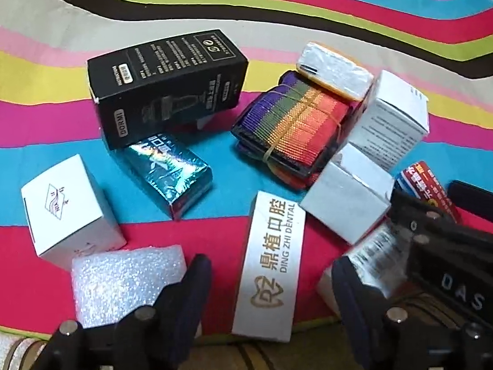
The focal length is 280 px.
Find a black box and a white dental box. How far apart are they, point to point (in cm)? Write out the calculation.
Black box: pixel (166, 84), depth ≈ 13.6 cm
White dental box: pixel (272, 263), depth ≈ 15.2 cm
Difference across the image ≈ 11.4 cm
Depth difference = 15.2 − 13.6 = 1.6 cm
Straight-line distance = √(difference across the image² + depth difference²) = √(11.4² + 1.6²) = 11.5 cm
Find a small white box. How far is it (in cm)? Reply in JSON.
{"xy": [66, 205], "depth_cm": 11.1}
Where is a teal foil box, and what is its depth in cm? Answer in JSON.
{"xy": [168, 173], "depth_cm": 15.5}
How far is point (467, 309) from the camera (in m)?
0.08
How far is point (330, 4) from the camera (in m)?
0.38
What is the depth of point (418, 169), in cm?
18.9
